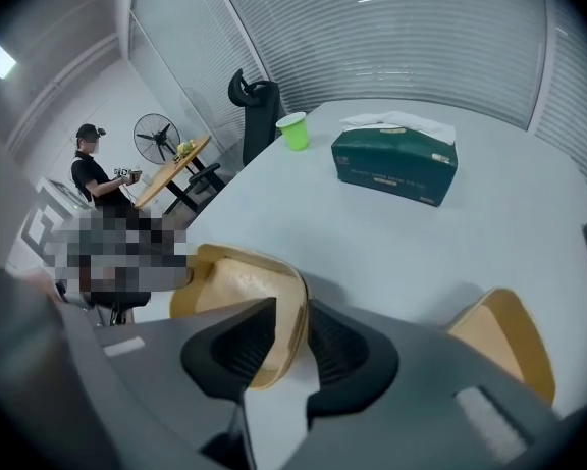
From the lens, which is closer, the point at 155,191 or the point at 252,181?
the point at 252,181

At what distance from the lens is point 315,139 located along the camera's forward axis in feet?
1.172

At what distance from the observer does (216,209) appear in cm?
34.3

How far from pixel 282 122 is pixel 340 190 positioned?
23.3 centimetres

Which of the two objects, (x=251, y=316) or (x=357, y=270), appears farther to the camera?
(x=357, y=270)

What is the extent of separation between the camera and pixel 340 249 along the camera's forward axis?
18.6cm

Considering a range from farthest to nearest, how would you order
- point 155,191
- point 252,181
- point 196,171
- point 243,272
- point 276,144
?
point 196,171 → point 155,191 → point 276,144 → point 252,181 → point 243,272

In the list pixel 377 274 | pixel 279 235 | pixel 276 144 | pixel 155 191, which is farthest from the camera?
pixel 155 191

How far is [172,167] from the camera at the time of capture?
3.299 feet

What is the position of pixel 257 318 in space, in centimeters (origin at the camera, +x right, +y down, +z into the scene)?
(-2.1, 4.8, 8.2)

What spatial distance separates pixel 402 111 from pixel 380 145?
1.162 feet

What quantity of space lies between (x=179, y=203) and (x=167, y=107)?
161.2cm

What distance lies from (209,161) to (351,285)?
8.715 feet

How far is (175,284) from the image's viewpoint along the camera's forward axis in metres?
0.143

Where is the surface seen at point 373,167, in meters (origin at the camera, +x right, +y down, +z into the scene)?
(0.106, -0.088, 0.178)

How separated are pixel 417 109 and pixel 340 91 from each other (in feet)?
1.074

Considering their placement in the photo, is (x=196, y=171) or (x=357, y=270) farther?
(x=196, y=171)

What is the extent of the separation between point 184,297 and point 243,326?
147 mm

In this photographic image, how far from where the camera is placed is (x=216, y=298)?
17.6 centimetres

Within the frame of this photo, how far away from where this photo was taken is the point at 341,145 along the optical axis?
182 millimetres

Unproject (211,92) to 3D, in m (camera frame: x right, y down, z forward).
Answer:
(-0.623, -1.072, 0.808)

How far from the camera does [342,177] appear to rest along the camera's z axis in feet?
0.756

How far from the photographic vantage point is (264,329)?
8.9 centimetres
